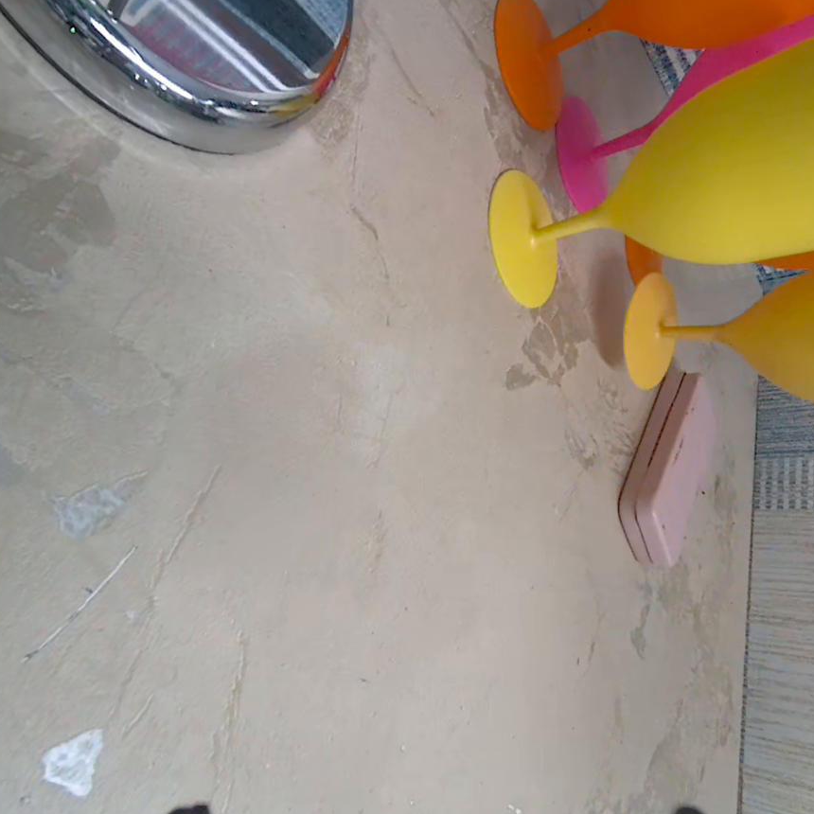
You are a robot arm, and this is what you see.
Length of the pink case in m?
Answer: 0.159m.
